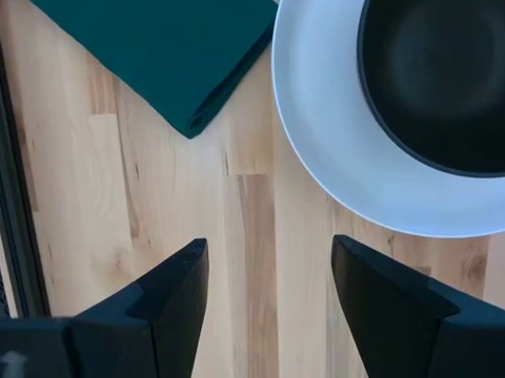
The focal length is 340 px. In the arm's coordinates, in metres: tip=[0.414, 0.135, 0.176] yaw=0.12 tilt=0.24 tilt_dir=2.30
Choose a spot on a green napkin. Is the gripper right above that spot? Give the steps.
Green napkin: at (181, 46)
Going straight down, the gripper lands at: (279, 182)
Error right in the picture ≈ -0.073 m
Error up in the picture ≈ 0.105 m
Picture right, in the arm's axes = (cos(yaw), sin(yaw)) = (cos(0.12), sin(0.12)) = (0.993, 0.120)
Picture up, in the arm's axes = (-sin(yaw), cos(yaw)) = (-0.120, 0.993)
Move = error right × picture right + error up × picture up = -0.073 × (0.993, 0.120) + 0.105 × (-0.120, 0.993) = (-0.085, 0.096) m
Target = tip + move = (0.414, 0.135) + (-0.085, 0.096) = (0.329, 0.231) m
Length of the move = √((-0.085)² + 0.096²) = 0.128 m
Lined up (within 0.02 m)? 0.128 ≥ 0.02, so no
